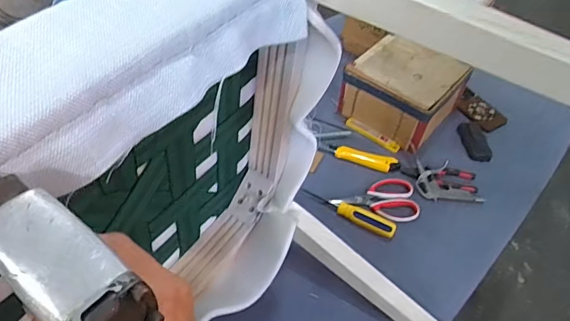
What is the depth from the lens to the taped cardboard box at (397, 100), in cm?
104.5
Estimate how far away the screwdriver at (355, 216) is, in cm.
86.7
